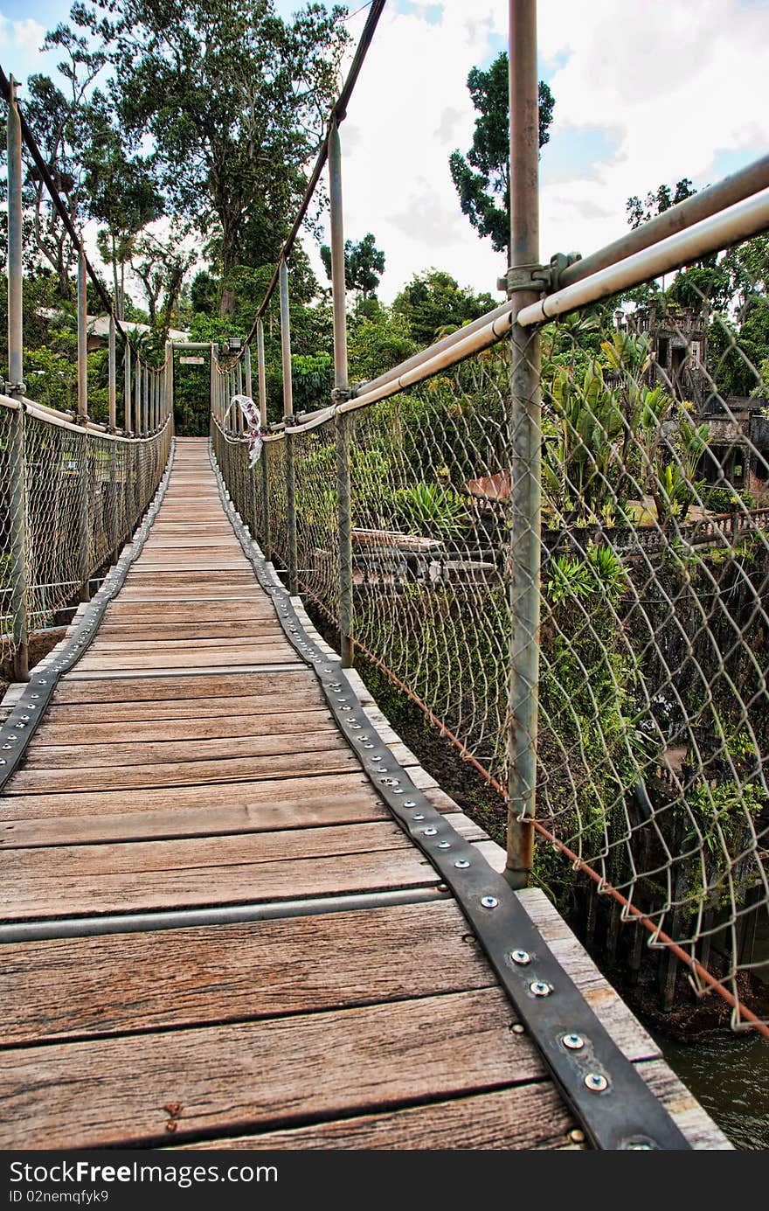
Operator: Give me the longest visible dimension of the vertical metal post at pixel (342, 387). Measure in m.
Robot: 2.150 metres
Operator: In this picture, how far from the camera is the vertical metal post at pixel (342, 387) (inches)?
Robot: 158.3 inches
